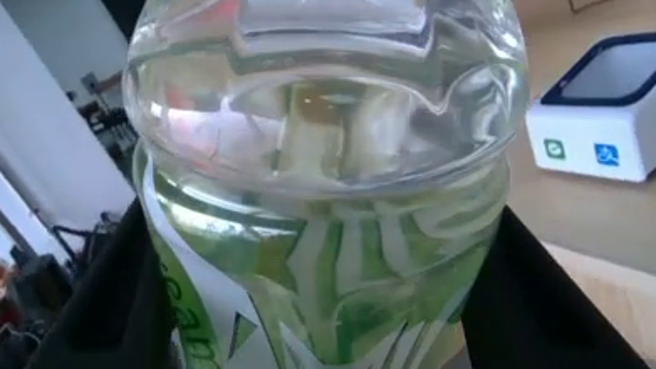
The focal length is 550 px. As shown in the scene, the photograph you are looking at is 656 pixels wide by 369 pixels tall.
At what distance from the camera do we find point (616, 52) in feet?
1.50

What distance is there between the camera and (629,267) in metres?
0.36

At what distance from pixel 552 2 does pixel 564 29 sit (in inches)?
4.24

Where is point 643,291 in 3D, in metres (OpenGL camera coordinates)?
(0.187, -0.064, -0.343)

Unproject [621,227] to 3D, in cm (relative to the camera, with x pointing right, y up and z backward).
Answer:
(20.0, -3.0, -39.5)

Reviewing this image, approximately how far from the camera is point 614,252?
37.9cm

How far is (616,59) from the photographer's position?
45.3 cm

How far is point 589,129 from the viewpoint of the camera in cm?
41.3

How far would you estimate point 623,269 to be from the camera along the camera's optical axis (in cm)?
36.5

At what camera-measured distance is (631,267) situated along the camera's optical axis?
1.187 feet

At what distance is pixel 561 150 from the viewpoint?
44.2 cm
